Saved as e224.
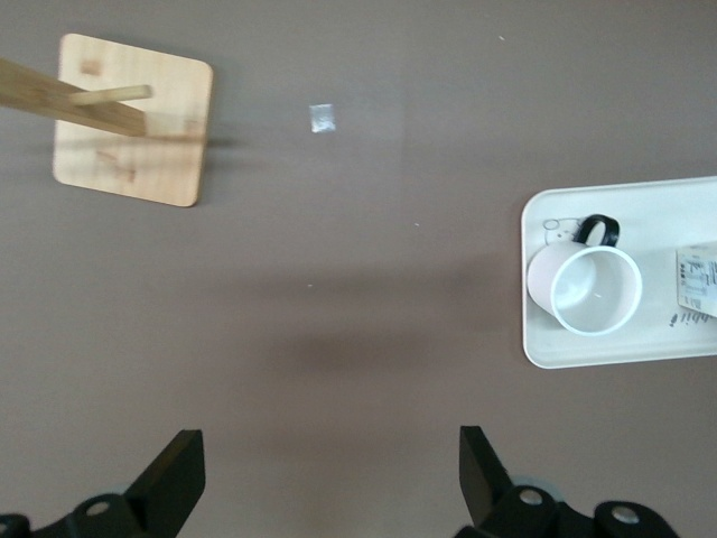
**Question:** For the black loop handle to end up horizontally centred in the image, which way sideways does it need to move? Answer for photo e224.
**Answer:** Left

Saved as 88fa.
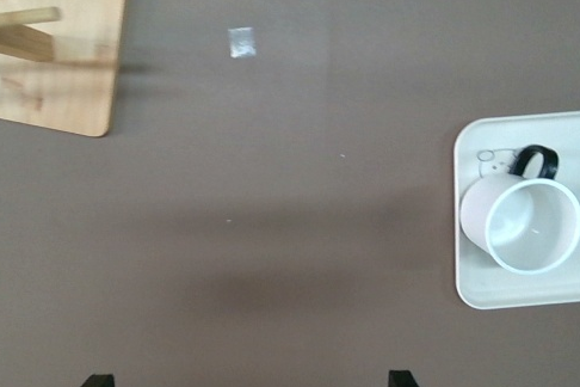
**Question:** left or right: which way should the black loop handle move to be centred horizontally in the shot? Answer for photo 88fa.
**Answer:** Left

